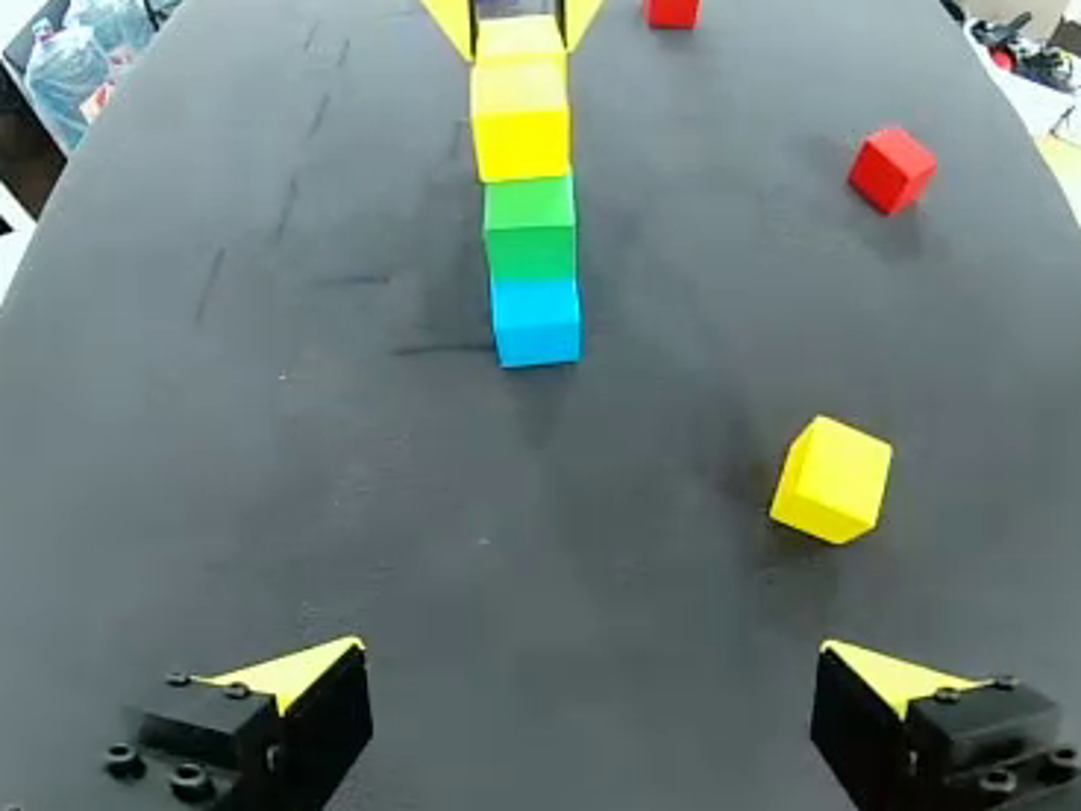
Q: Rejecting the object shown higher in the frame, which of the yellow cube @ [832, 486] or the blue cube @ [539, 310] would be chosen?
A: the yellow cube
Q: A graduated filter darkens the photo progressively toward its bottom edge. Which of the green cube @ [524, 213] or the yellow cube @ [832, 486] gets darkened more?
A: the yellow cube
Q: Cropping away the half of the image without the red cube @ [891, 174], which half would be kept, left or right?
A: right
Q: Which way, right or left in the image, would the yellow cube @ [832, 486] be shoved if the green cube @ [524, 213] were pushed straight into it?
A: right
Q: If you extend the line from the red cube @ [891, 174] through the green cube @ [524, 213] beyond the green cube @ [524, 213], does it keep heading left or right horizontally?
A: left
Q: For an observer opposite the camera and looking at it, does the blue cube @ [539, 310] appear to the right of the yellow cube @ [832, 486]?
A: yes
